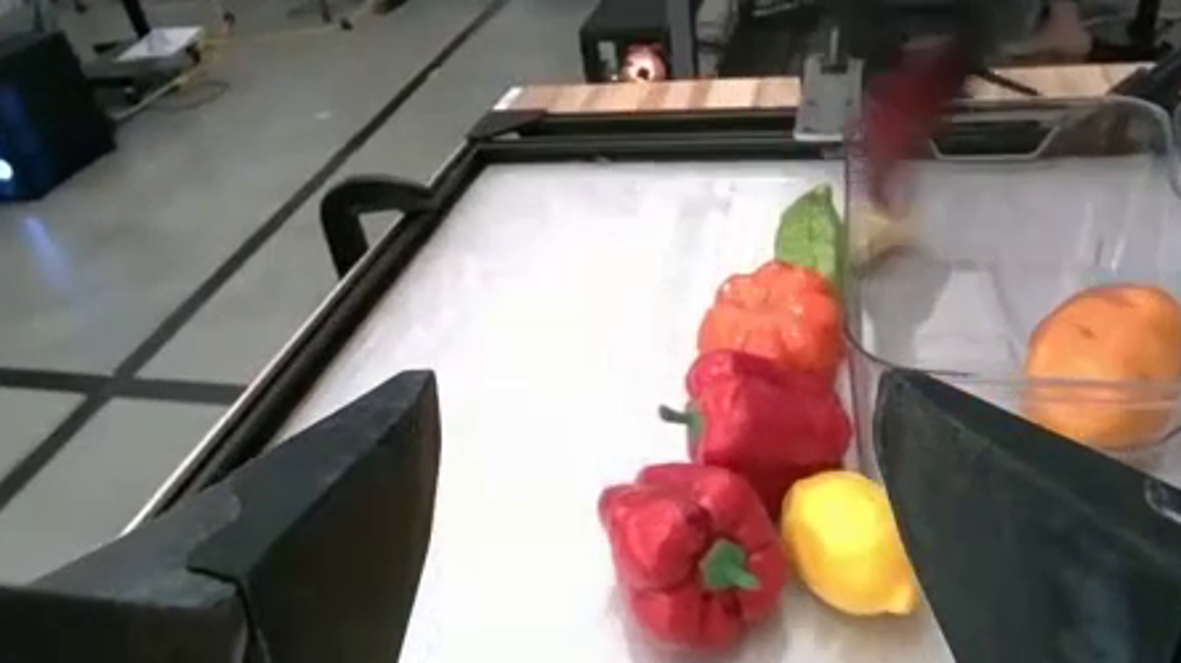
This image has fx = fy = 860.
estimated width of the red pepper seen at (695, 549): 7 centimetres
the red pepper seen at (695, 549) to the yellow lemon seen at (839, 512) dist: 6 centimetres
the red pepper seen at (695, 549) observed depth: 33 centimetres
